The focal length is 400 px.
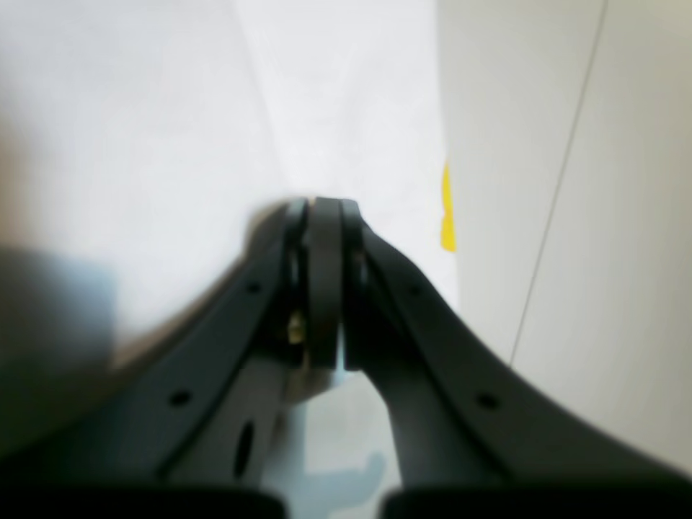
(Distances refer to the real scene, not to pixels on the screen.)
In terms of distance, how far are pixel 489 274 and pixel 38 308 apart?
15.9cm

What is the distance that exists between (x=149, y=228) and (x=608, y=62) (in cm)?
25.2

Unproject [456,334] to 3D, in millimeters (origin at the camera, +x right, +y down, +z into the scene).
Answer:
(20, 13, 71)

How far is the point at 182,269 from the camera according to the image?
0.349ft

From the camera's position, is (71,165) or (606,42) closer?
(71,165)

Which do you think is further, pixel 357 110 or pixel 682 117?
pixel 682 117

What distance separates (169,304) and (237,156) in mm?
46

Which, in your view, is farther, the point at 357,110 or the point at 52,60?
the point at 357,110

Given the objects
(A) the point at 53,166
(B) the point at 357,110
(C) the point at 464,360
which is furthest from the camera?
(B) the point at 357,110

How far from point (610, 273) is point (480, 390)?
0.724 feet

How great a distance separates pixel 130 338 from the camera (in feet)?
0.328

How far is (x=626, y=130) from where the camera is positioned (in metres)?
0.238

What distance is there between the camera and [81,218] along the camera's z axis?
93mm

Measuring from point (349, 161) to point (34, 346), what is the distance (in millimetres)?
101

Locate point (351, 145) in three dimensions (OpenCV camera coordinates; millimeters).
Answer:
(2, -38, 134)

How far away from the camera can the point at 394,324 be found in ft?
0.248

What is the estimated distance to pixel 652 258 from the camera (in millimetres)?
266

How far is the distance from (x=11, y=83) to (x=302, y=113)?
0.073m

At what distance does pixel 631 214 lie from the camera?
24.8cm

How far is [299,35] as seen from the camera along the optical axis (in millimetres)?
122

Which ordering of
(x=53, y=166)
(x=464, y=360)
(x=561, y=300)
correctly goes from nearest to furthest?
(x=464, y=360), (x=53, y=166), (x=561, y=300)

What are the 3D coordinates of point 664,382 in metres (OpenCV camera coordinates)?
(0.224, 0.087, 0.284)

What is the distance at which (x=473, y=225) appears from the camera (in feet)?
0.553
